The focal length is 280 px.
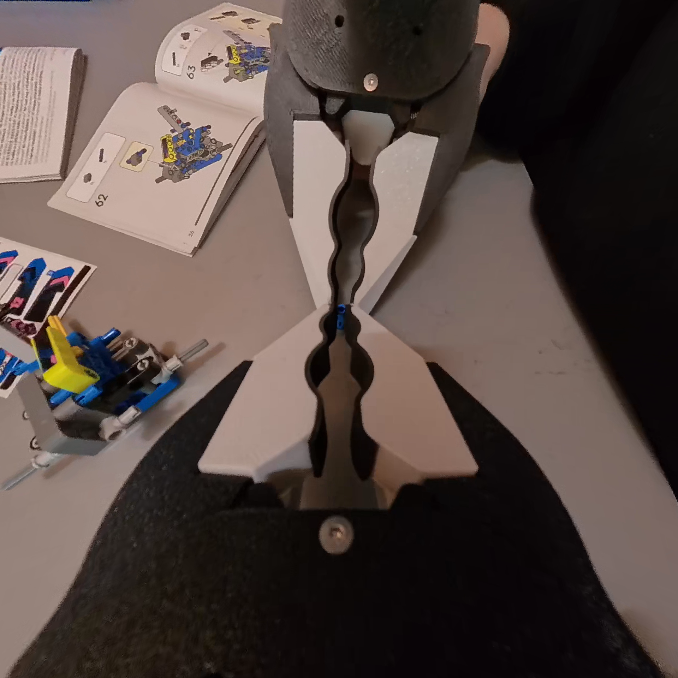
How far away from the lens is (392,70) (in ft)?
0.373

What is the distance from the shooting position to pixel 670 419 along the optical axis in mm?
154

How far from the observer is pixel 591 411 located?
16.9 cm

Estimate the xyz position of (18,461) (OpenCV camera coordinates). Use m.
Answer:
(-0.158, 0.060, 0.140)

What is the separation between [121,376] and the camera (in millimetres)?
134

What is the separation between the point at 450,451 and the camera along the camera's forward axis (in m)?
0.069

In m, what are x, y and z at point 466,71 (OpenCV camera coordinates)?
(0.051, -0.108, 0.114)

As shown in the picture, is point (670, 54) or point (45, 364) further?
point (670, 54)

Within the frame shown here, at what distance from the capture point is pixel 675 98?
13.6 cm

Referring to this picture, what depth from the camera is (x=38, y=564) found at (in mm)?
127

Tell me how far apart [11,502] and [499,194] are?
0.348 meters

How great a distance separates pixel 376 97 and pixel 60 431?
0.592 feet

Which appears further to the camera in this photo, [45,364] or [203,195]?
[203,195]

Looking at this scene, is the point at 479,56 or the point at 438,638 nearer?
the point at 438,638

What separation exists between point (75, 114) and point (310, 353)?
283 millimetres

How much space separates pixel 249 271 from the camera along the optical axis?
18.4 centimetres

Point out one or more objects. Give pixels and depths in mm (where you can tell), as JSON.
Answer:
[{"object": "printed leaflet", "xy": [33, 113], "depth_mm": 206}, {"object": "open instruction booklet", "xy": [154, 158], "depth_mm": 197}, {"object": "sticker sheet", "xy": [40, 290], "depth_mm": 169}, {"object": "small blue pin", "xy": [341, 318]}, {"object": "grey table", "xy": [458, 367], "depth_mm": 172}]

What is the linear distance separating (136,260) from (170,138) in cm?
9.4
